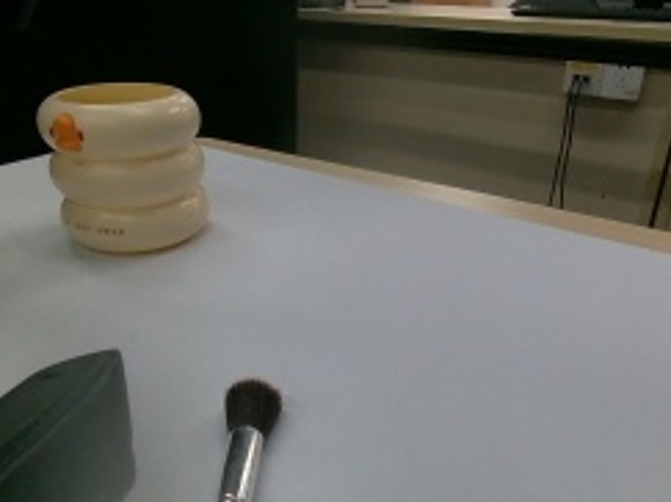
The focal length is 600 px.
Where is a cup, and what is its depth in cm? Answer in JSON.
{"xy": [117, 128], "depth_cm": 36.3}
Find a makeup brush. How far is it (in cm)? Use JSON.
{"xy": [252, 398], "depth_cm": 25.3}
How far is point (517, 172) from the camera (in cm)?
155.5
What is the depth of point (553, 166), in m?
1.499
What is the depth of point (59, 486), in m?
0.068
